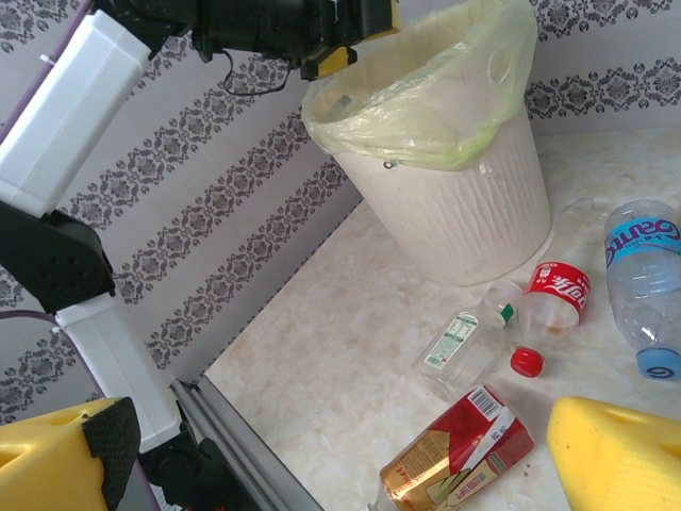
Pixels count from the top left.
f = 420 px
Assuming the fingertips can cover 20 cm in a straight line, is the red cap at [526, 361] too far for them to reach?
Yep.
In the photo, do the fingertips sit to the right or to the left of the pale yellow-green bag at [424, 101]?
Left.
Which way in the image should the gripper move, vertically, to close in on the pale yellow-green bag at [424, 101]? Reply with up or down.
Up.
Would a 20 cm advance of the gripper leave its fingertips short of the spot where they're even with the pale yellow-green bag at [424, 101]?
Yep.
